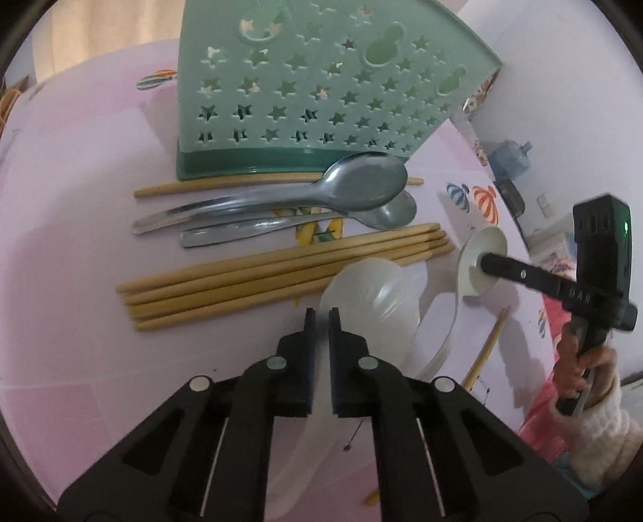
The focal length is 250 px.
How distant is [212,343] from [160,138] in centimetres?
16.1

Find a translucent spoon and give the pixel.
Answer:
[373, 305]

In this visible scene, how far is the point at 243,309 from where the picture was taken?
132mm

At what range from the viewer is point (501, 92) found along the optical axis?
49.91 inches

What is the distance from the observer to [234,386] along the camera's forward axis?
7.0 cm

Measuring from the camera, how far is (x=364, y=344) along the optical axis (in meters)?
0.094

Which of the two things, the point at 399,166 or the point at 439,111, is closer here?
the point at 439,111

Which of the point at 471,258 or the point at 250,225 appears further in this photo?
the point at 471,258

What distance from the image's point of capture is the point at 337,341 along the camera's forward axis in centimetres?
9.7

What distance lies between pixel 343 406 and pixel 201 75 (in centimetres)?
14.0

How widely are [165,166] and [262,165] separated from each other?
7.4cm

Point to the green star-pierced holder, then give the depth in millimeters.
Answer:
(321,92), 108 millimeters

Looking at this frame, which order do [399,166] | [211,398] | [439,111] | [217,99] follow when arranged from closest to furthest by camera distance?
[211,398], [217,99], [439,111], [399,166]

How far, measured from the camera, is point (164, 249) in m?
0.124

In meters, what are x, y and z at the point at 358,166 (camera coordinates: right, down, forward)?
(0.022, -0.067, 0.162)

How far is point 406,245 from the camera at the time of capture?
19.2 centimetres

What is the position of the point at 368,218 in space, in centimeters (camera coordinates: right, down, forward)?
(3.1, -3.2, 17.7)

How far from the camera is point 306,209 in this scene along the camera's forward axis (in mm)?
160

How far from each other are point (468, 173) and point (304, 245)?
1.016ft
